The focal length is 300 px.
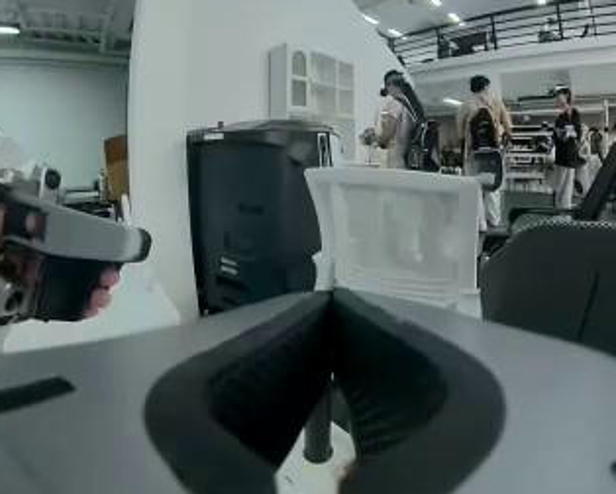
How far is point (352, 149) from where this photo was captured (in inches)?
115.56

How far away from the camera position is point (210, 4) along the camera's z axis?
175.4 cm

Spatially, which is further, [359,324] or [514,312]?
[514,312]

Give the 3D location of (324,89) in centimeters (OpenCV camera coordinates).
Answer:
(14.4, -146.3, 249.6)

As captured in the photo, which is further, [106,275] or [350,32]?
[350,32]

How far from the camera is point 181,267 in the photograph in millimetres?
1462

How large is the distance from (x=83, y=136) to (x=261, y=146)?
361.9cm

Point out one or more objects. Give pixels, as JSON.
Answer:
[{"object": "faucet", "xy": [318, 426]}]

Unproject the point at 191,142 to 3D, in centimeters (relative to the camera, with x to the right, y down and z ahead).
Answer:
(-55.0, -45.7, 126.9)

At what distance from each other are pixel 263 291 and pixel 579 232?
110.9 centimetres

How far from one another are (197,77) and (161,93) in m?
0.988

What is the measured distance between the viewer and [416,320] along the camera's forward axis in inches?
3.53

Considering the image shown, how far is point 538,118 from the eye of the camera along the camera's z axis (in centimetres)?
385.6

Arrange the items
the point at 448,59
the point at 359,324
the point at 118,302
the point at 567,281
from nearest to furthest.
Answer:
the point at 359,324, the point at 567,281, the point at 118,302, the point at 448,59

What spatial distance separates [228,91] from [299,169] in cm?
144.1

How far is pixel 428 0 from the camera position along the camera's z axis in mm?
4193

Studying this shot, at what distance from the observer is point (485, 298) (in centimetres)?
62.1

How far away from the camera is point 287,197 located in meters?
1.170
